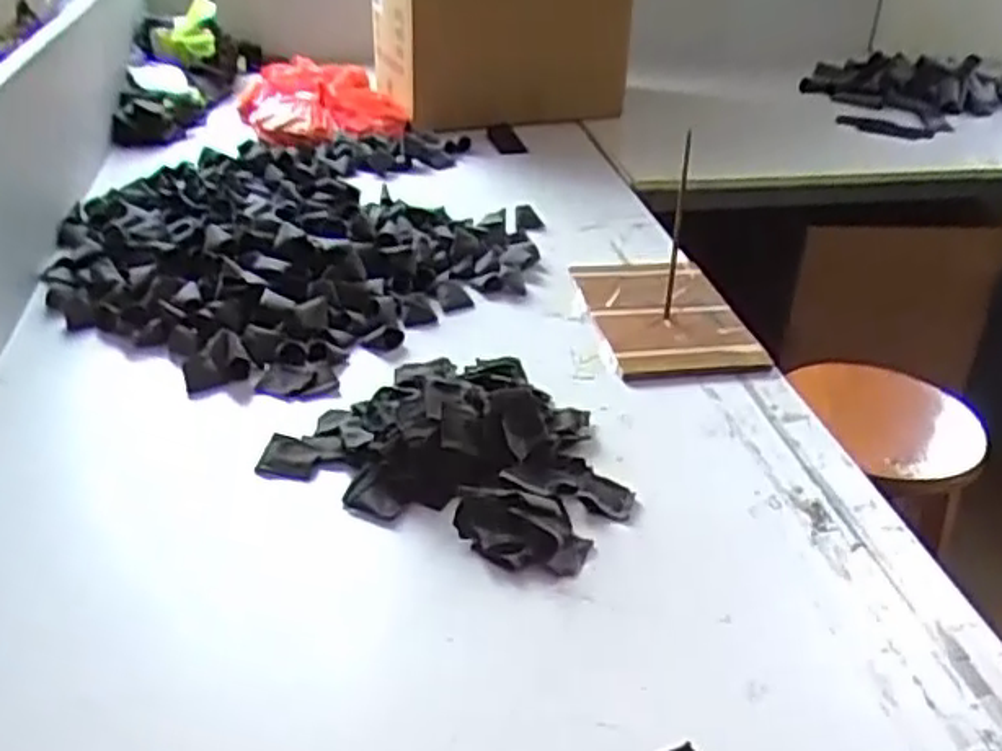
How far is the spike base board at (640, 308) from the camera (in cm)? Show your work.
Edge pixels: (569, 270), (771, 365)
Real span ≈ 28.2 cm
Span in the image = √((771 - 569)² + (365 - 270)²) = 223 px
Focal length ≈ 920 px
Distance = focal length · real span / span in the image = 920 · 28.2 / 223 = 116.3 cm
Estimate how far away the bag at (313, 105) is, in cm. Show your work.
Edge pixels: (241, 120), (404, 107)
Real span ≈ 30.0 cm
Span in the image = √((404 - 241)² + (120 - 107)²) = 164 px
Distance = focal length · real span / span in the image = 920 · 30.0 / 164 = 168.3 cm
